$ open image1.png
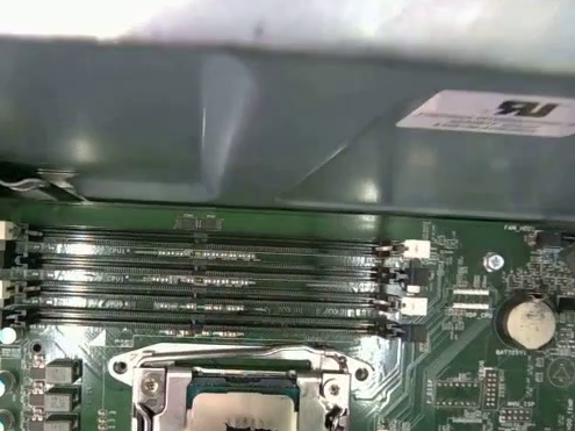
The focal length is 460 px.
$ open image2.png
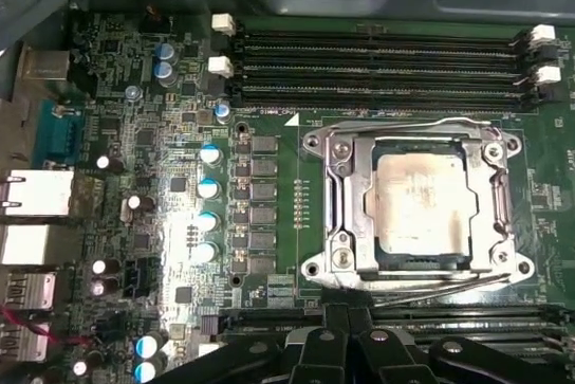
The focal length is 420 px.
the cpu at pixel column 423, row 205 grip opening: 5cm.
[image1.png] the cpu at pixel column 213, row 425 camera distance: 17cm.
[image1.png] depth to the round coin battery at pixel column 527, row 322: 18cm.
